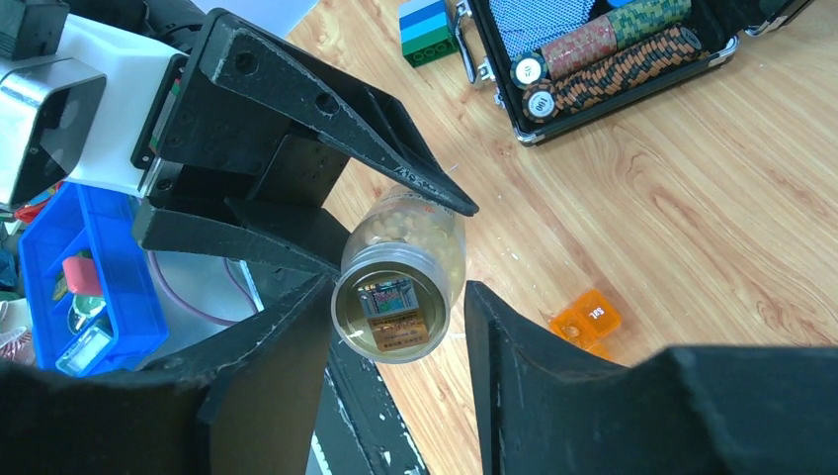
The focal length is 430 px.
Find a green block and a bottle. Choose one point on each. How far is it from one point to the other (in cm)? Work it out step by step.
Green block: pixel (432, 47), depth ≈ 53.1 cm
Bottle: pixel (402, 262), depth ≈ 13.7 cm
Difference in the image plane ≈ 24.6 cm
Depth difference = 53.1 − 13.7 = 39.4 cm
Distance = √(difference in the image plane² + depth difference²) = √(24.6² + 39.4²) = 46.4 cm
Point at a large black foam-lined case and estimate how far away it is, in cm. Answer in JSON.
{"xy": [719, 20], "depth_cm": 37.7}
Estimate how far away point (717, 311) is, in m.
0.373
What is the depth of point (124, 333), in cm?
61.4
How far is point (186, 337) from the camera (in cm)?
67.0
